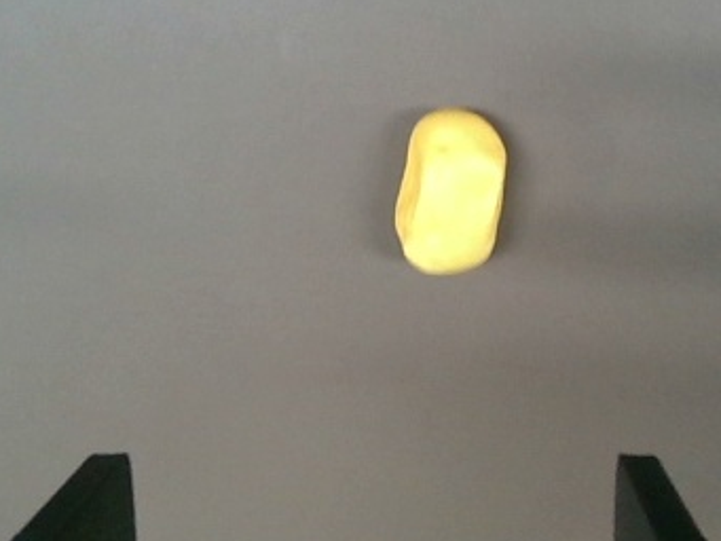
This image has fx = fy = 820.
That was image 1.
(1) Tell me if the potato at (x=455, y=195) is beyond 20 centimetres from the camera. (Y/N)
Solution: Y
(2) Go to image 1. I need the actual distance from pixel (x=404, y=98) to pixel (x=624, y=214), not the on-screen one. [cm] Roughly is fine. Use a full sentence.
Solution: The actual distance between pixel (x=404, y=98) and pixel (x=624, y=214) is close to 14 centimetres.
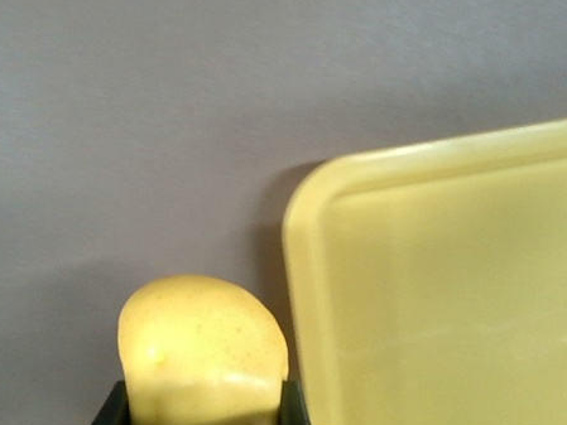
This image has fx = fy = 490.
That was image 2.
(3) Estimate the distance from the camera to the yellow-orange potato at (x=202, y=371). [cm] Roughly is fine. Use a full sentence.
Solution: The yellow-orange potato at (x=202, y=371) has a depth from the camera of 13 centimetres.
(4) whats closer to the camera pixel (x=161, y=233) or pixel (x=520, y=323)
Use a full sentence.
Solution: Of pixel (x=161, y=233) and pixel (x=520, y=323), the shallower in depth is pixel (x=161, y=233).
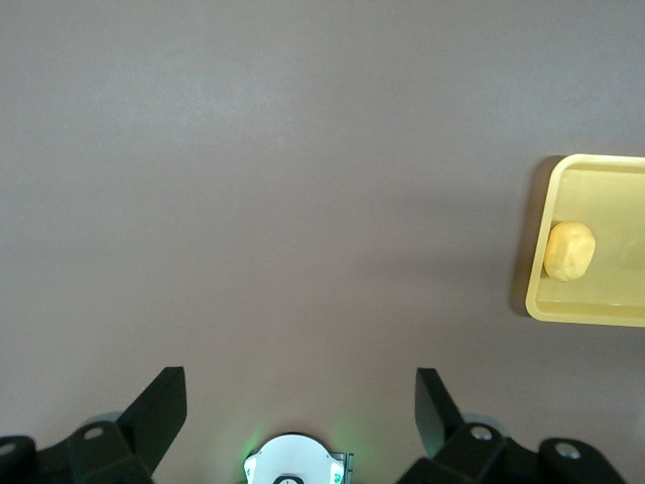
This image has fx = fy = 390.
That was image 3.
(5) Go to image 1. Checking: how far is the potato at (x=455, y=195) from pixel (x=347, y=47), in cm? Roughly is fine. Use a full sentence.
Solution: The distance separating the potato at (x=455, y=195) and pixel (x=347, y=47) is roughly 10 centimetres.
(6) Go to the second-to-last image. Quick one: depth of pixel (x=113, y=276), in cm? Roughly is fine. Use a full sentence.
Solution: The z-distance from the camera to pixel (x=113, y=276) is 23 centimetres.
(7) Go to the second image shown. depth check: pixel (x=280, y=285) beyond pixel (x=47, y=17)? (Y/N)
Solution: Y
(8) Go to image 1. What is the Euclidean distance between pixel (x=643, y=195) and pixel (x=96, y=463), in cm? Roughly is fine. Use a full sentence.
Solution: The 3D distance between pixel (x=643, y=195) and pixel (x=96, y=463) comes to 37 centimetres.
